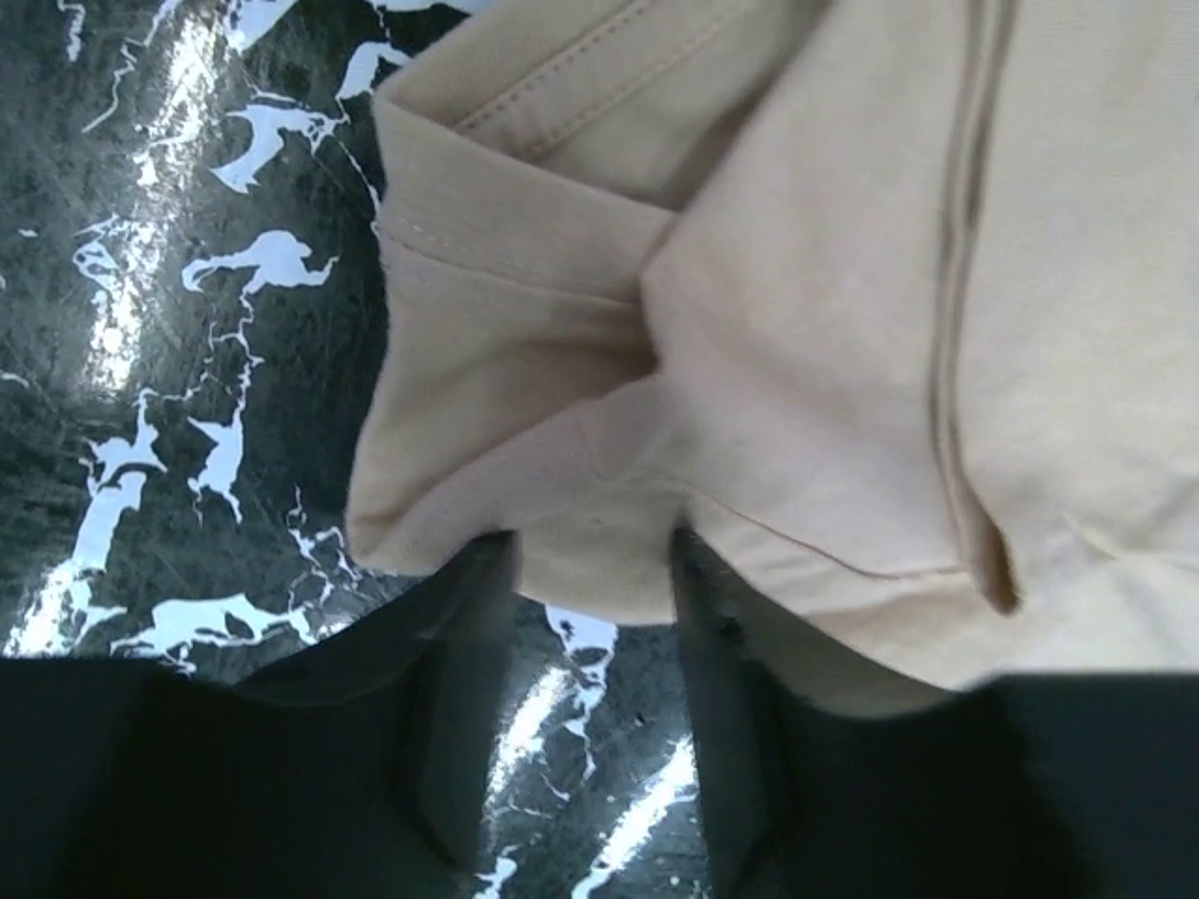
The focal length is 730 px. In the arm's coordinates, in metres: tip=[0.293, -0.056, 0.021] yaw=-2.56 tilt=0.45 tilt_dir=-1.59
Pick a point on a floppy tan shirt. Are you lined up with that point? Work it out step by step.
Floppy tan shirt: at (821, 280)
Spot straight below the gripper: (588, 541)
Error right in the picture ≈ 0.043 m
Error up in the picture ≈ 0.053 m
Picture right, in the arm's axes = (cos(yaw), sin(yaw)) = (cos(-2.56), sin(-2.56)) = (-0.836, -0.549)
Picture up, in the arm's axes = (-sin(yaw), cos(yaw)) = (0.549, -0.836)
Move = error right * picture right + error up * picture up = 0.043 * (-0.836, -0.549) + 0.053 * (0.549, -0.836) = (-0.007, -0.068) m
New position = tip + move = (0.293, -0.056) + (-0.007, -0.068) = (0.286, -0.124) m
Length of the move = sqrt((-0.007)^2 + (-0.068)^2) = 0.068 m
Lined up (within 0.02 m)? 0.068 >= 0.02, so no
